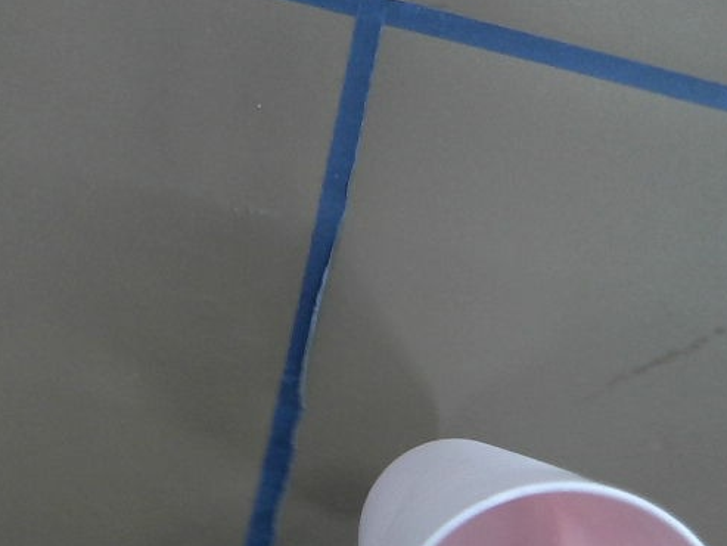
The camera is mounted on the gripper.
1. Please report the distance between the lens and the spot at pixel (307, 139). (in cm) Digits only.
24
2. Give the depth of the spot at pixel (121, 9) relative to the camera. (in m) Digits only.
0.23
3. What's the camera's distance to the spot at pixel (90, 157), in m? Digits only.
0.23
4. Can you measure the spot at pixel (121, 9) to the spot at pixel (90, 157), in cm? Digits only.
5
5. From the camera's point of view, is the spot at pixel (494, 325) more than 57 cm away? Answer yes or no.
no
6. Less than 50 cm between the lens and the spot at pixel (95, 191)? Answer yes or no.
yes
